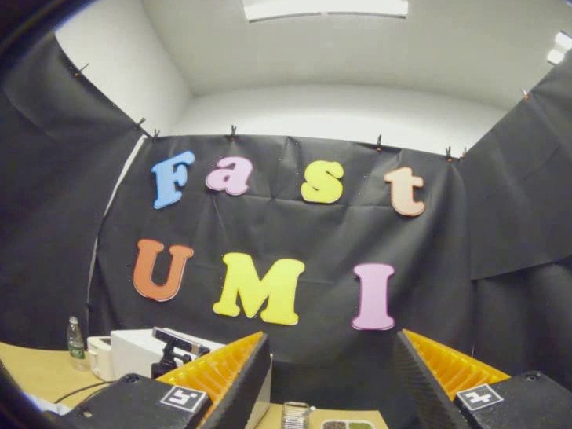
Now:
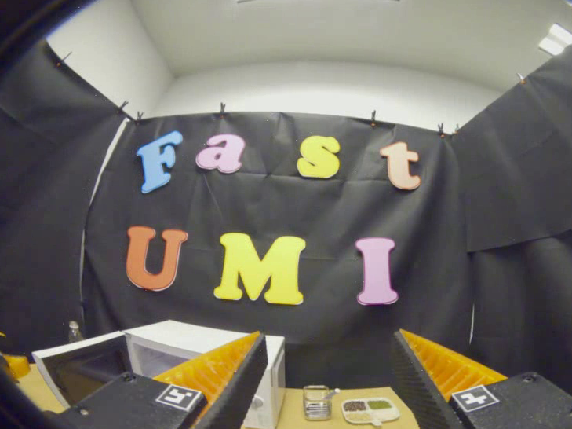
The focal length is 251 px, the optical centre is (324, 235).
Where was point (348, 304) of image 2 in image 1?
[343, 328]
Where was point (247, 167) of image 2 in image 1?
[253, 190]
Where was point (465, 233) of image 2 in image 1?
[469, 260]
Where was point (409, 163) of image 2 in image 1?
[414, 188]
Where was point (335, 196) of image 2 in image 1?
[337, 221]
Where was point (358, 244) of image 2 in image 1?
[356, 270]
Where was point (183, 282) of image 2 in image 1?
[185, 295]
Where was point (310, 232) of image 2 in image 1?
[310, 256]
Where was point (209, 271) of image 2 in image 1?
[210, 287]
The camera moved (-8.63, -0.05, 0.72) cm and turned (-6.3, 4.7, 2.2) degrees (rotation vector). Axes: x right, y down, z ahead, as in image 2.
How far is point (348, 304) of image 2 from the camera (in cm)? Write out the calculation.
In image 1: (343, 328)
Lens distortion: too large to triangulate
Depth by eye ~ 93.5 cm
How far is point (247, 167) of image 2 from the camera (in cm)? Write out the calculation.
In image 1: (253, 190)
Lens distortion: too large to triangulate
Depth by eye ~ 106.5 cm
